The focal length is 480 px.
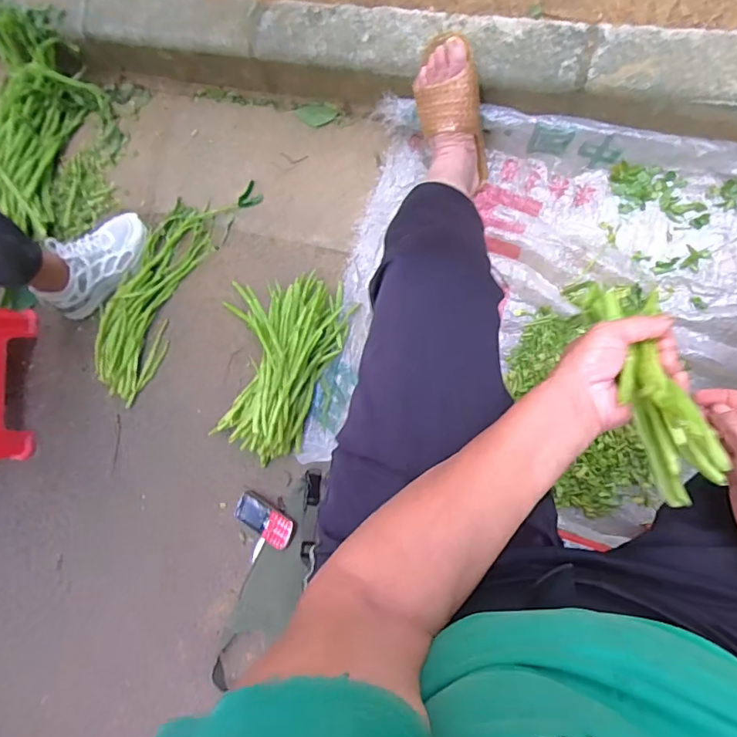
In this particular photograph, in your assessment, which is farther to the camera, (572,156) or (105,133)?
(105,133)

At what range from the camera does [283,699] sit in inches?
7.69

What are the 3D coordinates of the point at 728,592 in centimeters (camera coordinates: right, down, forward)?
(26.0, 16.2, 35.0)

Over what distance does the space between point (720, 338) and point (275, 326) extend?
0.66 m

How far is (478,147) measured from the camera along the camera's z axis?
2.394ft

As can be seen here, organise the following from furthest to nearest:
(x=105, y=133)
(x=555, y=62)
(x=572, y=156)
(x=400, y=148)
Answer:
(x=105, y=133) → (x=400, y=148) → (x=572, y=156) → (x=555, y=62)

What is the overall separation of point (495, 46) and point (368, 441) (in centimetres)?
61.0

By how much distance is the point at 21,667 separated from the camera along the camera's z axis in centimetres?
88.1

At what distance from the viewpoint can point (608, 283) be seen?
73.1cm

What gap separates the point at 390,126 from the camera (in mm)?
790

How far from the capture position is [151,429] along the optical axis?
2.808ft

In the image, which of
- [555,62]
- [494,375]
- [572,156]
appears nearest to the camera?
[494,375]

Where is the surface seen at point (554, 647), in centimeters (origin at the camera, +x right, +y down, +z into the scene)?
(9.8, 14.8, 25.5)

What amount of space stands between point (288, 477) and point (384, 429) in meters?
0.48

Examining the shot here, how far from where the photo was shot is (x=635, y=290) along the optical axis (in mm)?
727

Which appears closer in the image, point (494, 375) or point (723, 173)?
point (494, 375)

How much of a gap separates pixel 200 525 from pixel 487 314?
64.9cm

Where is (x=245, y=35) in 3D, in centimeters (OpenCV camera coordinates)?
(-19.3, -51.9, 74.8)

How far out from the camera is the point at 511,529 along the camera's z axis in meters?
0.33

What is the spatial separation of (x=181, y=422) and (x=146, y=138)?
542mm

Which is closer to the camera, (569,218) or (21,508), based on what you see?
(569,218)

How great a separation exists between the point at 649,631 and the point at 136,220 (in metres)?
0.93

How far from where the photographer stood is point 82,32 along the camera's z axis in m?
0.82
